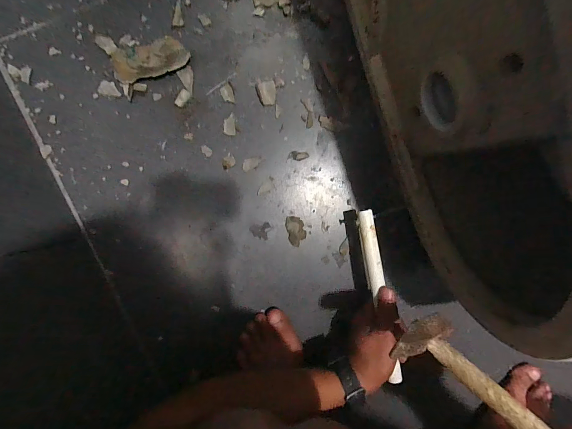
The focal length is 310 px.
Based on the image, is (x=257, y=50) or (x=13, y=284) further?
(x=257, y=50)

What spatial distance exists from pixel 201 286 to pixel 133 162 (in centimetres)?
20.2

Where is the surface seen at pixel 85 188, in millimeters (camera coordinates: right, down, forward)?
(-278, -35, 427)

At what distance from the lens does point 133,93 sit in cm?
42.4

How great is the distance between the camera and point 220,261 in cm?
45.8

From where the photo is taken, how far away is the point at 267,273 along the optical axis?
0.47 metres

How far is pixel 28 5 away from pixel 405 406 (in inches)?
30.80

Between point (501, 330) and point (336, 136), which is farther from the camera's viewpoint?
point (336, 136)

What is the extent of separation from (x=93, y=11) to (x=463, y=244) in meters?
0.59

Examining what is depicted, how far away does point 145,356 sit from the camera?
1.447 feet

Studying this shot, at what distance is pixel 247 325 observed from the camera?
0.46 meters

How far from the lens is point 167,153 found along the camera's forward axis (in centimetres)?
43.9

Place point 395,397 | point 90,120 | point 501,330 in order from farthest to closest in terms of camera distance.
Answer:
point 395,397
point 90,120
point 501,330

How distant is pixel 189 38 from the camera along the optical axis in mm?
427

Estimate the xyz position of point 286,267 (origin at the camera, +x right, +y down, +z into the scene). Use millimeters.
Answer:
(0, 80, 469)

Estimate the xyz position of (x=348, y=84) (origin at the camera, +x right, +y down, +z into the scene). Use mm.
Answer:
(92, -191, 453)

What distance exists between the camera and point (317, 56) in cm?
44.9

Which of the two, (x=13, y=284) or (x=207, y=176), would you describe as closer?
(x=13, y=284)

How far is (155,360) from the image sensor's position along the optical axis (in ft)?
1.45

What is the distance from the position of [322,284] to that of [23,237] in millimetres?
385

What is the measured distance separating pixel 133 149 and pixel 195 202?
0.370ft

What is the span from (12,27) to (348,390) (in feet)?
2.07

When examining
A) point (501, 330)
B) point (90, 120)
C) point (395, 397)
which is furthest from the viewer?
point (395, 397)
